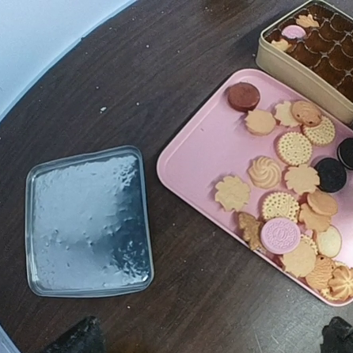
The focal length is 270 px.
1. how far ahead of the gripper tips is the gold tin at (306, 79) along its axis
Something like 30.1 cm.
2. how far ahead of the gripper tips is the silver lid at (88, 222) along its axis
Something like 21.5 cm.
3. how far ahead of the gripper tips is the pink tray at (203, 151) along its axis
Something like 27.2 cm.
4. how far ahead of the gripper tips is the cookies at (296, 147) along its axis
Something like 26.5 cm.
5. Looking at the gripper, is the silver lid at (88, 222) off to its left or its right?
Left, no doubt.
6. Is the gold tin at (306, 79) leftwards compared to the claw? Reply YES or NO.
NO
